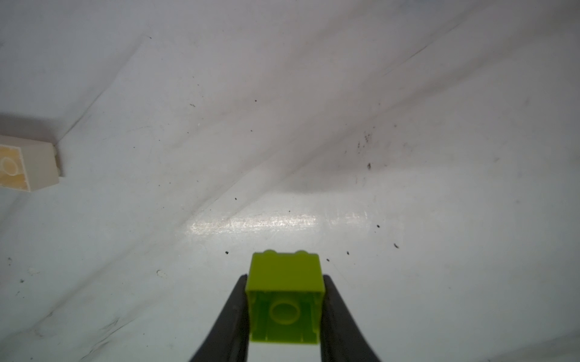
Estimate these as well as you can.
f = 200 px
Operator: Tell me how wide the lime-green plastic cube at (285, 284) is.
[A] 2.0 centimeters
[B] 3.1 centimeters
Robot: B
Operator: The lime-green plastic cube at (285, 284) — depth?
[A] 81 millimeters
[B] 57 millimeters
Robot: A
